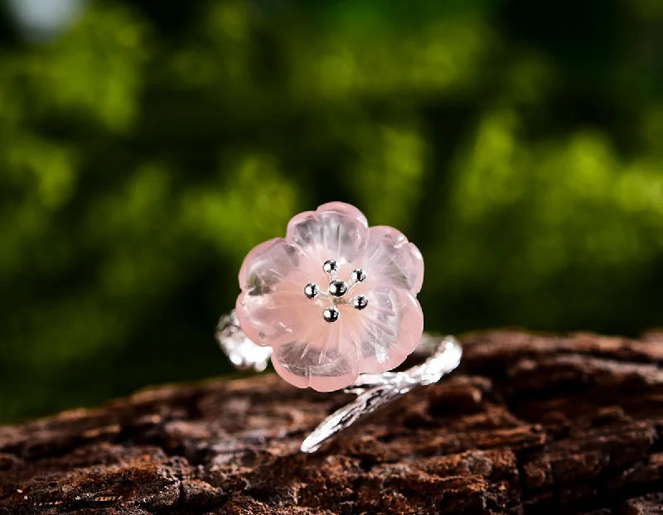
Let me know the depth of the carved flower petal at (271, 291). [inches] ~3.7 inches
What's the length of the vector from the carved flower petal at (271, 291) to the ring at (336, 314), in inches? ~0.2 inches
the depth at the flower center stamen at (337, 291), in inches? ~3.6 inches
The spot at (170, 439) closer than 2 inches to the lens? Yes or no? No
Give me the range from the camera to the branch-shaped silver band at (364, 383). [inches] ~3.9 inches
I want to know how far the ring at (336, 314) is from the camera. [inches] ~3.7 inches
